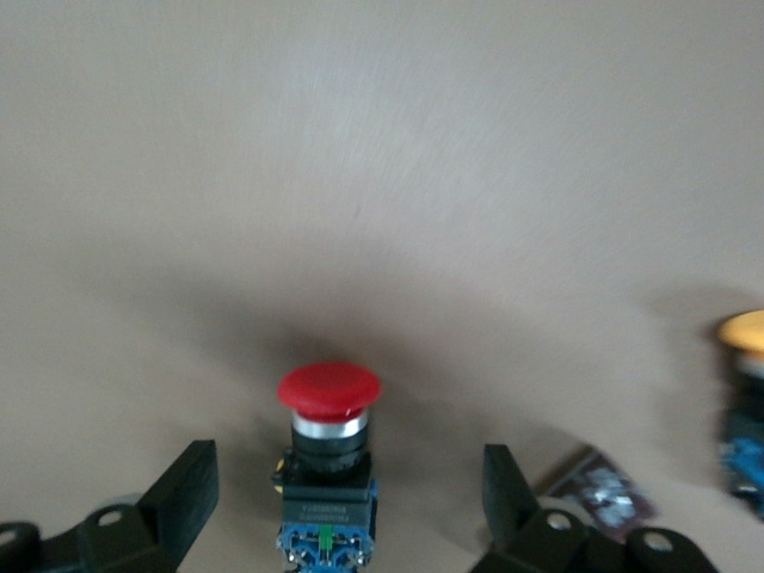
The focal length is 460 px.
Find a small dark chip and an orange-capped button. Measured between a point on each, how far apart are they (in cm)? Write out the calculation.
Small dark chip: pixel (602, 491), depth: about 17.1 cm
Orange-capped button: pixel (747, 394), depth: about 17.6 cm
Offset across the image: about 6.8 cm
Depth offset = 17.6 - 17.1 = 0.5 cm
Straight-line distance = sqrt(offset across the image^2 + depth offset^2) = sqrt(6.8^2 + 0.5^2) = 6.8 cm
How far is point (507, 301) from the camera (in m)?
0.186
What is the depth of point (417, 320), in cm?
18.8
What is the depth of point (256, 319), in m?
0.189
